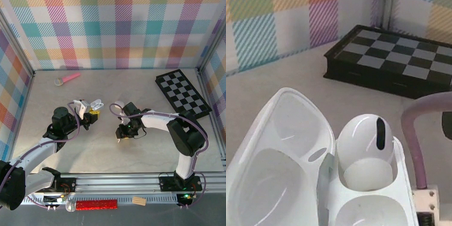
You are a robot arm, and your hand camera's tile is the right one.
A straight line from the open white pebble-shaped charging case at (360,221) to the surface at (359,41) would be 0.609 m long.
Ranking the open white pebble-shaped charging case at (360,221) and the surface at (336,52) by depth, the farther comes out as the surface at (336,52).
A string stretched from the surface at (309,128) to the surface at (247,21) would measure 0.567 m.
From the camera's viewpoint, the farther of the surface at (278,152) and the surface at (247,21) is the surface at (247,21).
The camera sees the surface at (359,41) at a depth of 0.656 m.
